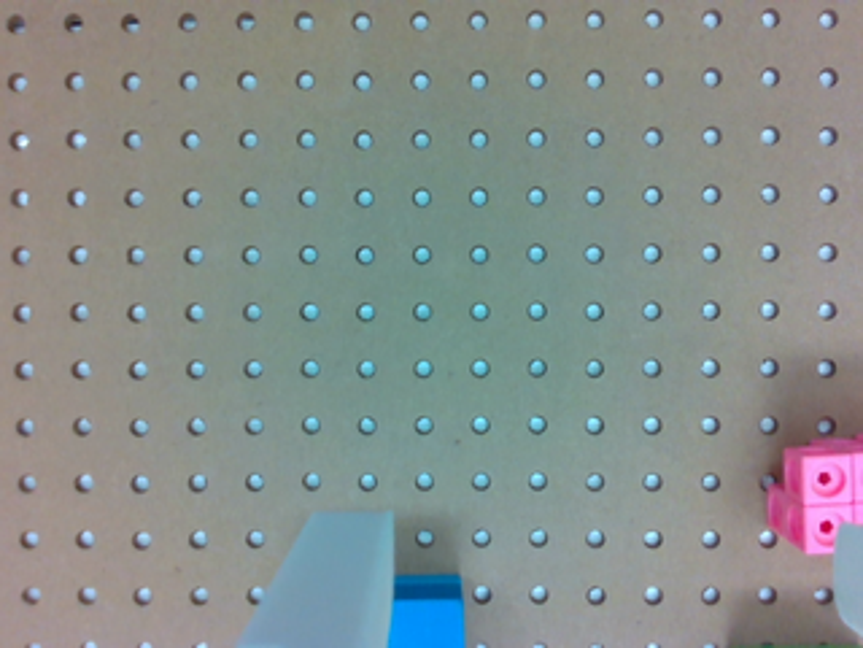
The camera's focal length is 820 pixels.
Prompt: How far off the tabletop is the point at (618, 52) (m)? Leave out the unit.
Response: 0.000

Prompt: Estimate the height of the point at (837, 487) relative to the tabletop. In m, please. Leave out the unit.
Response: 0.037

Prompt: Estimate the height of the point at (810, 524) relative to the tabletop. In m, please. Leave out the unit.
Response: 0.038

